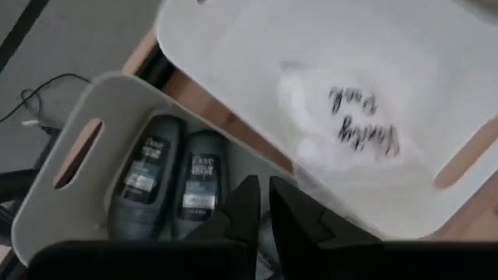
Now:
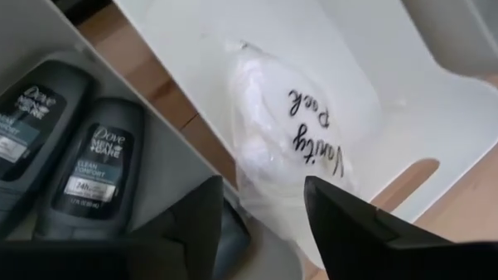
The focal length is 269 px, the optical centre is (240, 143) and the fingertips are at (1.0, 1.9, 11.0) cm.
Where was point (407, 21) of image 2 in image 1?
out of view
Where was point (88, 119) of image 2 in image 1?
[186, 152]
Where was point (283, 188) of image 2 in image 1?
[338, 174]
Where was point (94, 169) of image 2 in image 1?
[198, 186]
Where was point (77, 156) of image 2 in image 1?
[185, 180]
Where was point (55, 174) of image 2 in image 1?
[175, 194]
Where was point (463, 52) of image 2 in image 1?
out of view
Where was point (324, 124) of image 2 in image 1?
[370, 110]
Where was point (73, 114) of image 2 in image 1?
[176, 150]
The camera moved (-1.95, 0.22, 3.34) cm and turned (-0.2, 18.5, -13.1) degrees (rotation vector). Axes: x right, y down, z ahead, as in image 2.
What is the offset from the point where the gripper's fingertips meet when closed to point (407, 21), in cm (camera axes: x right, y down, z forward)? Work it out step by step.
Match in image 1: out of view, so can't triangulate
Estimated depth ≈ 15.7 cm
Right of the camera = (x − centre x) × depth ÷ focal length = (407 − 240) × 15.7 ÷ 269 = 9.7 cm
Down from the camera = (y − centre y) × depth ÷ focal length = (21 − 143) × 15.7 ÷ 269 = -7.1 cm
Offset = (right, down, depth) − fingertips = (9.7, -7.1, 15.7) − (1.0, 1.9, 11.0) = (8.7, -9.0, 4.7) cm
Between the fingers? no
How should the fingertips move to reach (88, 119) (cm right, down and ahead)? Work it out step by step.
Match in image 1: (186, 152)
Lens distortion: small
Without the rotation = (186, 152) rotated by (0.2, -18.5, 13.1) degrees = (86, 127)
Shift in y = 127 − 119 = 8 px, too small to triangulate
Estimated depth ≈ 15.2 cm
Right of the camera = (x − centre x) × depth ÷ focal length = (88 − 240) × 15.2 ÷ 269 = -8.6 cm
Down from the camera = (y − centre y) × depth ÷ focal length = (119 − 143) × 15.2 ÷ 269 = -1.4 cm
Offset = (right, down, depth) − fingertips = (-8.6, -1.4, 15.2) − (1.0, 1.9, 11.0) = (-9.6, -3.3, 4.2) cm
Between the fingers? no
